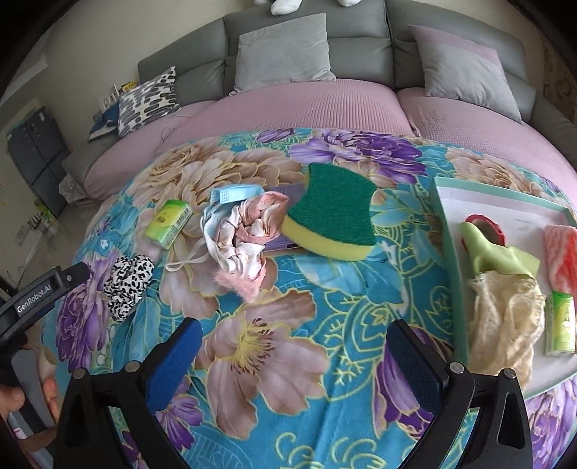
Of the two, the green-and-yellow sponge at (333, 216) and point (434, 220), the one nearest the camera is the green-and-yellow sponge at (333, 216).
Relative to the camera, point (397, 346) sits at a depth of four inches.
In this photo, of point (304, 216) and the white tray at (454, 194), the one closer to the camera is point (304, 216).
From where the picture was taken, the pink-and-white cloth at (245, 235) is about eight inches away.
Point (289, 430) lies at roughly five inches from the camera.
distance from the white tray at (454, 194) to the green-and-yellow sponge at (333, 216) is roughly seven inches
